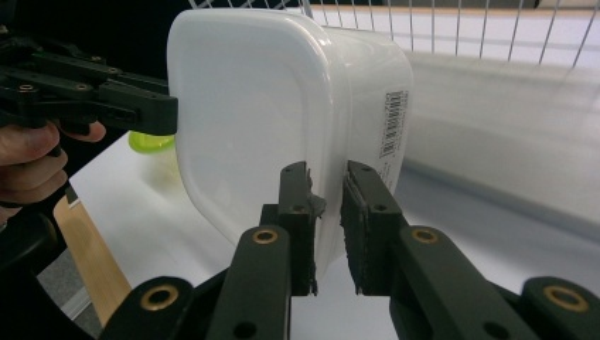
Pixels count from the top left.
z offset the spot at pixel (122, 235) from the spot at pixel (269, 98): 20.1 cm
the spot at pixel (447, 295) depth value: 5.1 cm
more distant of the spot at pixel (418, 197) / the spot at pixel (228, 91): The spot at pixel (418, 197)
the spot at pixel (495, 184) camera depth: 22.5 cm
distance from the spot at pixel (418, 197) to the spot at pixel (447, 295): 21.9 cm
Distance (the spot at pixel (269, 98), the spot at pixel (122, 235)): 29.3 cm
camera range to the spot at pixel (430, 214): 24.4 cm
